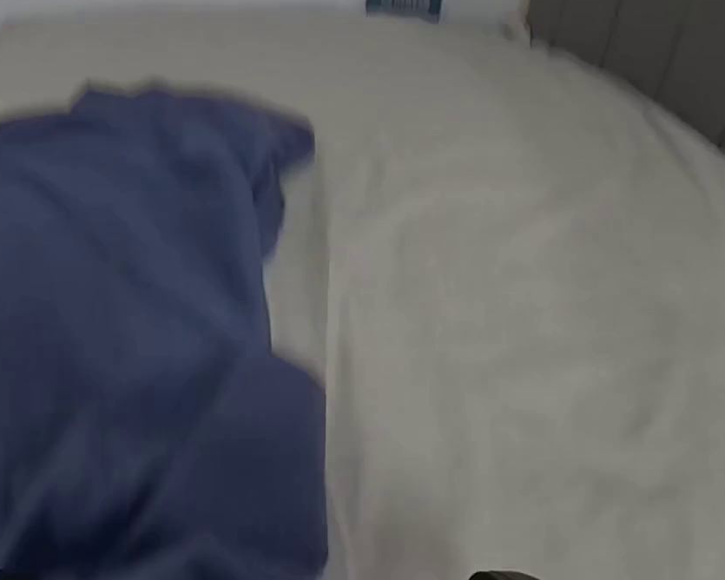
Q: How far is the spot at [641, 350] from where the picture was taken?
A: The camera depth at the spot at [641, 350] is 306 millimeters.
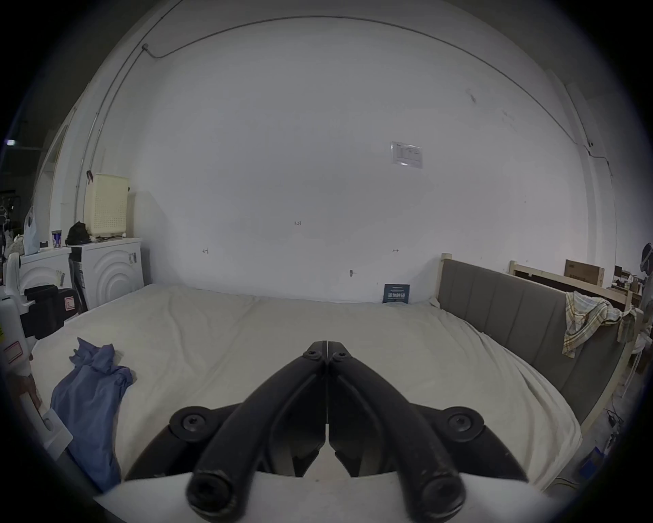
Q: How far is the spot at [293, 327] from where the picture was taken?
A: The camera depth at the spot at [293, 327] is 795 millimeters.
